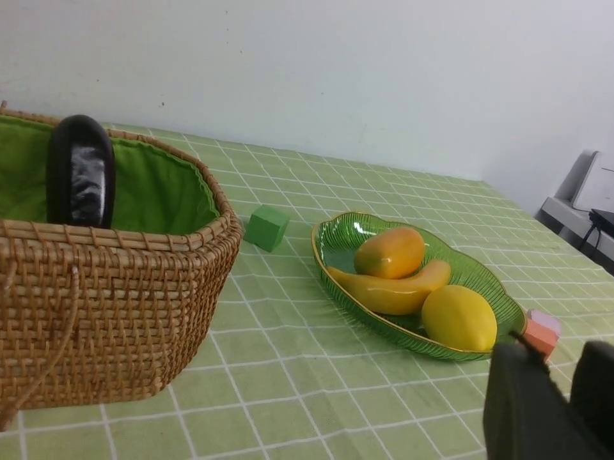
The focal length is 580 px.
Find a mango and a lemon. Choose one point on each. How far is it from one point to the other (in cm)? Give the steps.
Mango: pixel (390, 253), depth: about 58.2 cm
Lemon: pixel (458, 314), depth: about 52.9 cm
Gap in the image plane: about 7.8 cm
Depth gap = 58.2 - 52.9 = 5.3 cm
Straight-line distance = sqrt(gap in the image plane^2 + depth gap^2) = sqrt(7.8^2 + 5.3^2) = 9.4 cm
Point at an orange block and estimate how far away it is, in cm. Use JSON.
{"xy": [540, 337], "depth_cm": 57.5}
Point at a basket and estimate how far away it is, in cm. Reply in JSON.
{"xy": [66, 308], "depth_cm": 31.1}
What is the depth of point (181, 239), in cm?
33.1
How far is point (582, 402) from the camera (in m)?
0.107
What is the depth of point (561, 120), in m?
1.087
